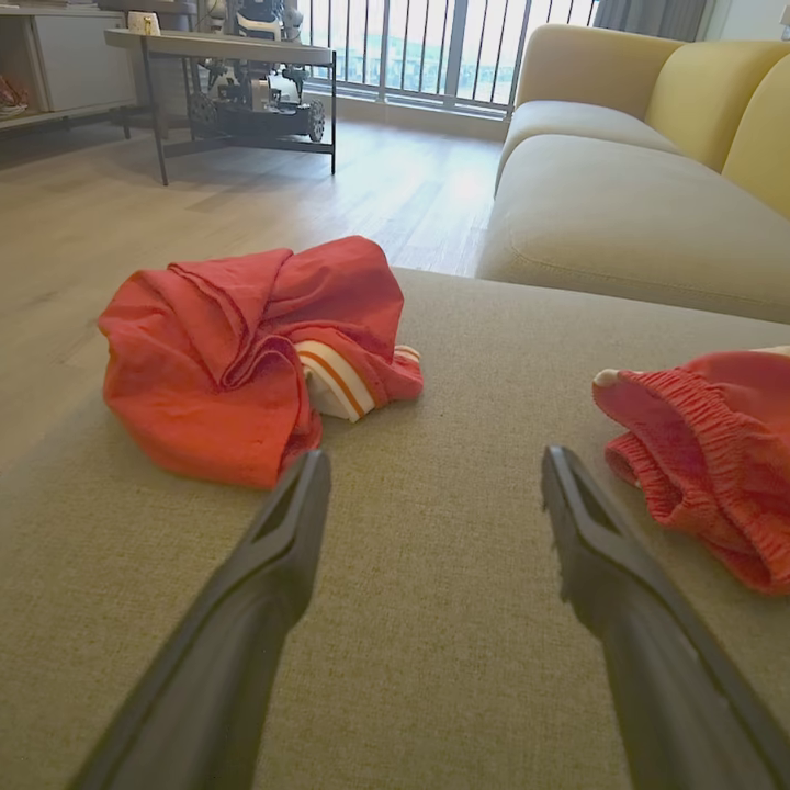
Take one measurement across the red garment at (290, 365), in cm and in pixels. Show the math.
Physical size: about 15.5 cm
Opposite edges: (103, 393), (393, 350)
Size in pixels = sqrt((393 - 103)^2 + (393 - 350)^2) = 293 px
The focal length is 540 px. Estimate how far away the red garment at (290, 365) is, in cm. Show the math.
Distance = focal length * physical size / size in pixels = 540 * 15.5 / 293 = 28.6 cm
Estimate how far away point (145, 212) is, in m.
1.718
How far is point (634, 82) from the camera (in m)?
2.313
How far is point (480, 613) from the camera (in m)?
0.220
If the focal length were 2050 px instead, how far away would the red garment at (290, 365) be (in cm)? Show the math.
Distance = focal length * physical size / size in pixels = 2050 * 15.5 / 293 = 108.4 cm
